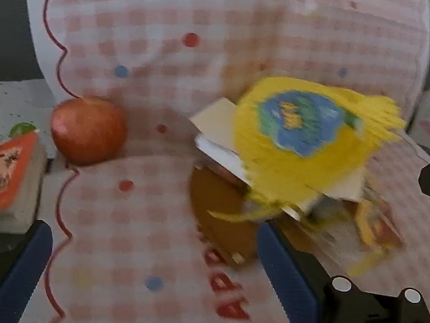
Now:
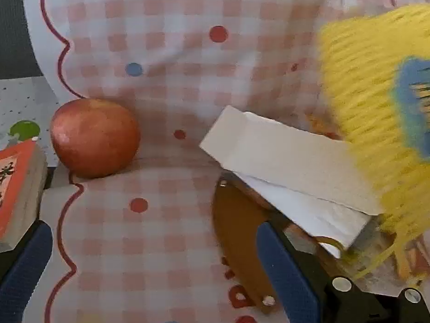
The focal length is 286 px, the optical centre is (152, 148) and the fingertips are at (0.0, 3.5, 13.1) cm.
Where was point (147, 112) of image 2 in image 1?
[132, 108]
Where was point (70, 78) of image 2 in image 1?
[67, 80]
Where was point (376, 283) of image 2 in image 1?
[340, 247]
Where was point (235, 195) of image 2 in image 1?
[209, 176]
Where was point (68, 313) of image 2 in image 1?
[65, 272]
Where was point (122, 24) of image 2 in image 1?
[110, 33]
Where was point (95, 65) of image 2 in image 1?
[88, 68]
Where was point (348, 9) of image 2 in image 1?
[307, 13]
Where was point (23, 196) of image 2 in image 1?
[27, 178]
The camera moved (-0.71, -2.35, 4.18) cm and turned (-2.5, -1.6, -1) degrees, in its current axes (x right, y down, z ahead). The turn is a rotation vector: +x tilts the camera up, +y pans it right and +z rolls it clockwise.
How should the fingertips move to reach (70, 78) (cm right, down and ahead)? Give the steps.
In image 1: (67, 80)
Lens distortion: too large to triangulate
Estimated depth ≈ 24.9 cm
Right of the camera ≈ -7.5 cm
Down from the camera ≈ -6.4 cm
From the fingertips = (right, down, depth) - fingertips = (-7.5, -6.4, 24.9) - (0.0, 3.5, 13.1) = (-7.5, -9.9, 11.8) cm
Between the fingers? no
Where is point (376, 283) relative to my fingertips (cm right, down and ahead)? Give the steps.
In image 1: (340, 247)
Lens distortion: too large to triangulate
Estimated depth ≈ 14.9 cm
Right of the camera ≈ 17.1 cm
Down from the camera ≈ 10.4 cm
From the fingertips = (right, down, depth) - fingertips = (17.1, 10.4, 14.9) - (0.0, 3.5, 13.1) = (17.1, 6.9, 1.8) cm
Between the fingers? no
